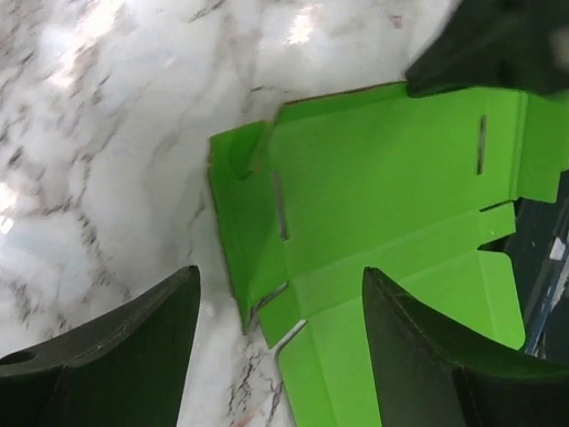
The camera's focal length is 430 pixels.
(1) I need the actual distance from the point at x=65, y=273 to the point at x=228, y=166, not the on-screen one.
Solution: About 7.9 cm.
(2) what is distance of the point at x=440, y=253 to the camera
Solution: Around 23.8 cm.
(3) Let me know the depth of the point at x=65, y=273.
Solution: About 17.3 cm.
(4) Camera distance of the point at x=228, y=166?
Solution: 19.4 cm.
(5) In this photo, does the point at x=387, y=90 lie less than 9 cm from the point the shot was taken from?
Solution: no
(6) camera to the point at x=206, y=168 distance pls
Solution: I'd say 19.3 cm.
